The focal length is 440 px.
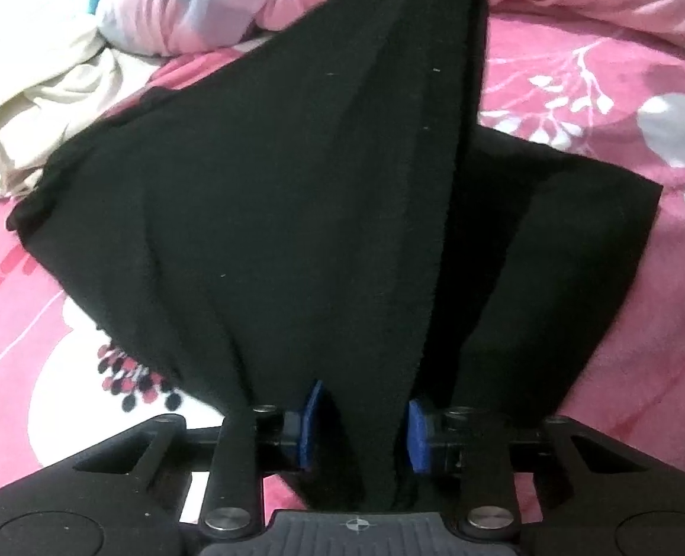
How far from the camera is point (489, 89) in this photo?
0.929 ft

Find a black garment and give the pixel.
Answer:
(298,193)

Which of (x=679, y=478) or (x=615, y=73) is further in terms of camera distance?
(x=615, y=73)

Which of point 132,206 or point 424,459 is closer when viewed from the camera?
point 424,459

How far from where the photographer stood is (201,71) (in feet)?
1.65

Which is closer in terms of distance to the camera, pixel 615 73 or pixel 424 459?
pixel 424 459

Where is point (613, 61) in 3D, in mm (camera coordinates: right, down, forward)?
(212, -173, 271)

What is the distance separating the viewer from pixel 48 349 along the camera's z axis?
0.26 m

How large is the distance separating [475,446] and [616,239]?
0.15m

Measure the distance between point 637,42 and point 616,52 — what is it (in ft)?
0.12

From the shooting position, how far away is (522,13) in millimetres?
346

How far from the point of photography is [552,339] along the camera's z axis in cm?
16.4

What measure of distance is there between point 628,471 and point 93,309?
0.30 m

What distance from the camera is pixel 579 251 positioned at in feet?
0.60

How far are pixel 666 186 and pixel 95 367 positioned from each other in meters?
0.35

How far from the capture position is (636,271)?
0.566 feet

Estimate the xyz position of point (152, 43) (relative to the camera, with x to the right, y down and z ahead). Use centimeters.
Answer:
(-27.8, -34.0, 53.6)

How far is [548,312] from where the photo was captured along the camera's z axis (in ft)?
0.56
